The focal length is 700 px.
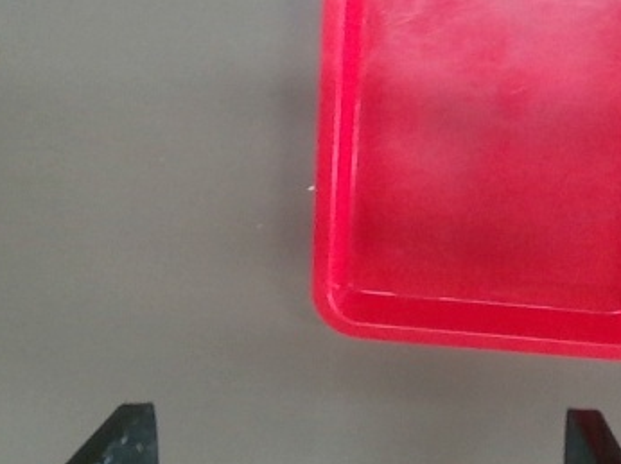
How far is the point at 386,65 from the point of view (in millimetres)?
479

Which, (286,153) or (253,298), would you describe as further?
(253,298)

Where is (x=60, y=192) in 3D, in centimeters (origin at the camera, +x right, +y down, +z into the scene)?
(-18.9, -3.2, 56.1)

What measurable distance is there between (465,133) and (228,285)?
220 mm

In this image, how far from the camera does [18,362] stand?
0.622 metres

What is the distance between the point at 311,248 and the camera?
1.769 feet

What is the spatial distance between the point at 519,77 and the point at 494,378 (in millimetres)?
241

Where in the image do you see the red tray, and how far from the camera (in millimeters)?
[349,95], 483 millimeters

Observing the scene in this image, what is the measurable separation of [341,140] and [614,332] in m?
0.248

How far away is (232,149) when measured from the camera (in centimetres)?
52.3

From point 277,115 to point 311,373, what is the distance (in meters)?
0.212

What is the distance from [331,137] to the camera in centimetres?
48.1

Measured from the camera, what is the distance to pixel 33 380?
626 millimetres

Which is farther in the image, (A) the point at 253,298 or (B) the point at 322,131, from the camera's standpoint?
(A) the point at 253,298

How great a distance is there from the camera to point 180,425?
61.7 cm

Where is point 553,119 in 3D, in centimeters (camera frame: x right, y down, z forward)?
(17.1, -8.0, 46.9)

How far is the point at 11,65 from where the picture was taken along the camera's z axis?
531 millimetres
